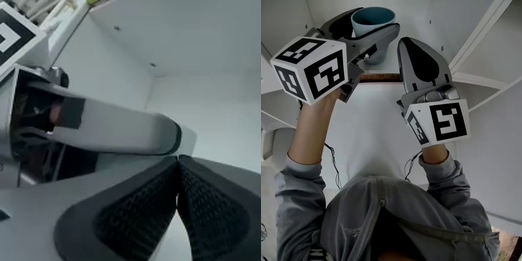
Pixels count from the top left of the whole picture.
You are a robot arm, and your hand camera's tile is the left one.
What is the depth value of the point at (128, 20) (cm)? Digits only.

30.0

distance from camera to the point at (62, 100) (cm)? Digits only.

14.1

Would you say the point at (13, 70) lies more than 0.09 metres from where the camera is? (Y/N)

Y.

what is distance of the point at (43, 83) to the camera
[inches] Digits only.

5.6

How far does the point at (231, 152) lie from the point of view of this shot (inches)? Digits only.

12.0

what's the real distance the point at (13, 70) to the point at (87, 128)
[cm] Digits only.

6.6

